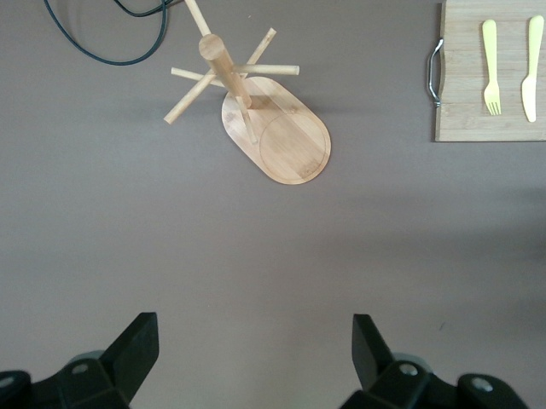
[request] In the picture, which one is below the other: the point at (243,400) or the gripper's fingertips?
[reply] The point at (243,400).
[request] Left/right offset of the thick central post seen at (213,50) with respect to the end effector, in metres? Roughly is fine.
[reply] Left: 0.05 m.
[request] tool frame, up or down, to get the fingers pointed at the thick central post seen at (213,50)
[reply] Up.
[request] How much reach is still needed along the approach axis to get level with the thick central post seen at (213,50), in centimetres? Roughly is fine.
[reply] Around 17 cm.
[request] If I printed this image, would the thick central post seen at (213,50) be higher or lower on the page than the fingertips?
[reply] Higher.
